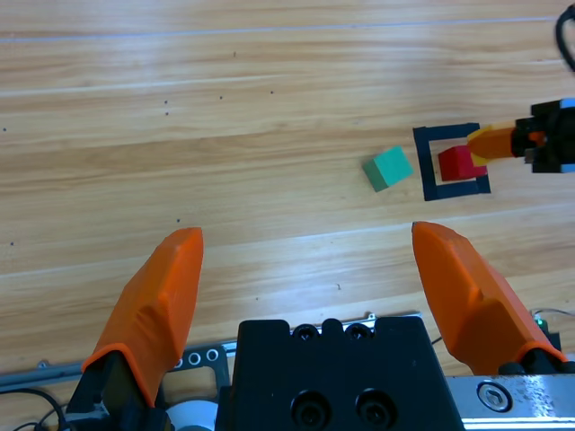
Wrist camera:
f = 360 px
Find the true width of the teal-green cube at x=390, y=168. [centimetres] Reply in plain English.
=> About 5.3cm across.
Please report the distance between the lens and the teal-green cube at x=390, y=168. [centimetres] Reply in plain English.
=> Looks like 43.3cm.
Distance between the teal-green cube at x=390, y=168 and the red cube at x=455, y=163 please
[centimetres] Reply in plain English.
=> approx 9.1cm
Camera-to-red cube at x=455, y=163 range (centimetres)? Reply in plain English.
=> Somewhere near 44.9cm.
